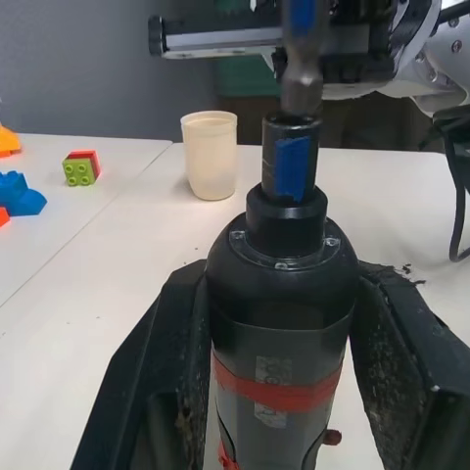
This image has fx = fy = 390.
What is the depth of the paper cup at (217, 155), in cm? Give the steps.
True size ≈ 5.9 cm
Edges: (184, 155), (237, 155)
Size in pixels = 237 - 184 = 53 px
Depth = focal length · true size / size in pixels = 390 · 5.9 / 53 = 43.4 cm
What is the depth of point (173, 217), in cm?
41.8
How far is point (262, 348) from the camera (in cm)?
8.0
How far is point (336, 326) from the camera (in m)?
0.078
